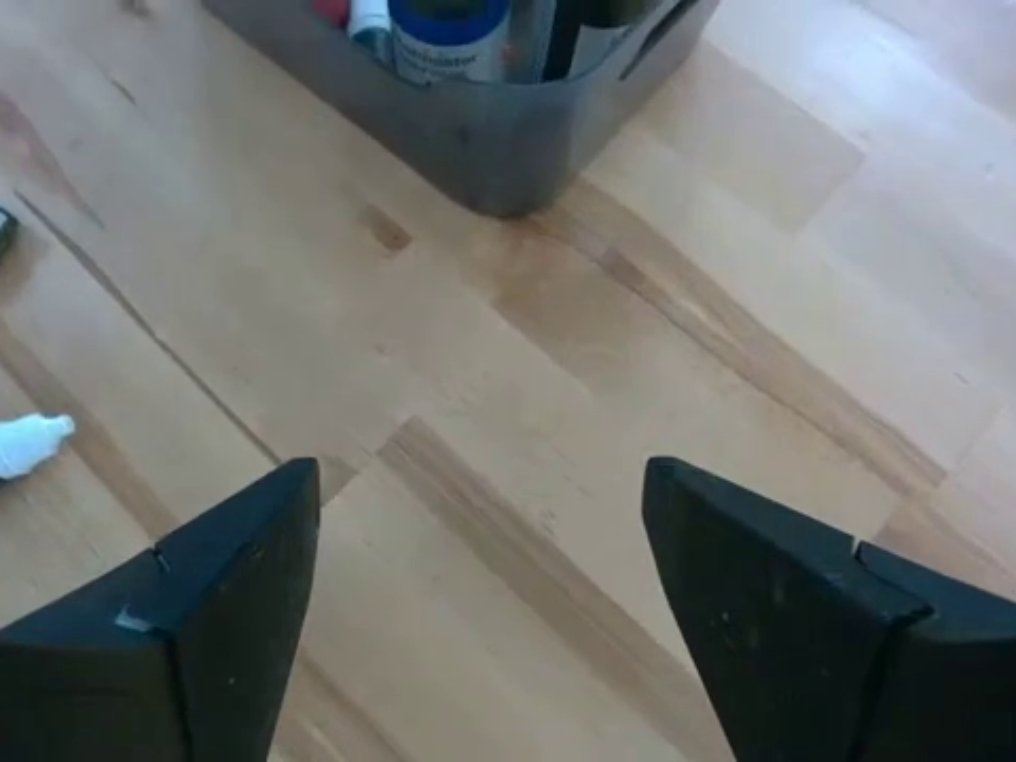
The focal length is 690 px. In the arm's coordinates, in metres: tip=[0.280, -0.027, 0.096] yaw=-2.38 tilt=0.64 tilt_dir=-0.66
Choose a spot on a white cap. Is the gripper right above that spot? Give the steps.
White cap: pixel (24, 441)
Going straight down, the gripper lands at: (505, 530)
Error right in the image ≈ -0.150 m
Error up in the image ≈ 0.025 m
Image right, in the arm's axes = (cos(yaw), sin(yaw)) = (cos(-2.38), sin(-2.38)) = (-0.724, -0.690)
Image up, in the arm's axes = (-sin(yaw), cos(yaw)) = (0.690, -0.724)
Move = error right × image right + error up × image up = -0.150 × (-0.724, -0.690) + 0.025 × (0.690, -0.724) = (0.126, 0.085) m
Goal = tip + move = (0.280, -0.027) + (0.126, 0.085) = (0.406, 0.058) m
Distance to move = √(0.126² + 0.085²) = 0.152 m
Lined up (within 0.02 m)? 0.152 ≥ 0.02, so no
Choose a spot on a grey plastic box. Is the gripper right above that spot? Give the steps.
Grey plastic box: pixel (500, 140)
Going straight down, the gripper lands at: (505, 530)
Error right in the image ≈ 0.001 m
Error up in the image ≈ 0.103 m
Image right, in the arm's axes = (cos(yaw), sin(yaw)) = (cos(-2.38), sin(-2.38)) = (-0.724, -0.690)
Image up, in the arm's axes = (-sin(yaw), cos(yaw)) = (0.690, -0.724)
Move = error right × image right + error up × image up = 0.001 × (-0.724, -0.690) + 0.103 × (0.690, -0.724) = (0.070, -0.075) m
Goal = tip + move = (0.280, -0.027) + (0.070, -0.075) = (0.350, -0.102) m
Distance to move = √(0.070² + (-0.075)²) = 0.103 m
Lined up (within 0.02 m)? 0.103 ≥ 0.02, so no
